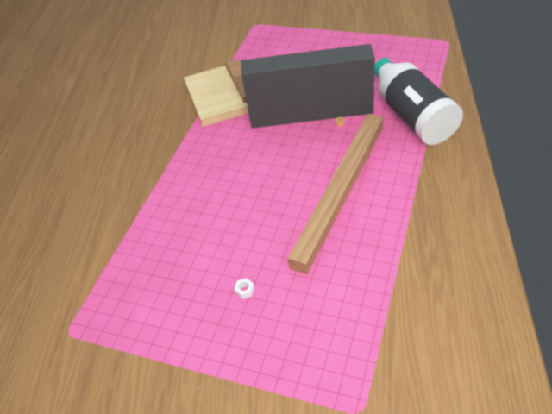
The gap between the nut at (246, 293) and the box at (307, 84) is 276 millimeters.
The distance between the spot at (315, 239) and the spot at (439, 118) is 244 millimeters.
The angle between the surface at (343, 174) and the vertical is 90 degrees.
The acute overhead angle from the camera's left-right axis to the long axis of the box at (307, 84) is 3 degrees.
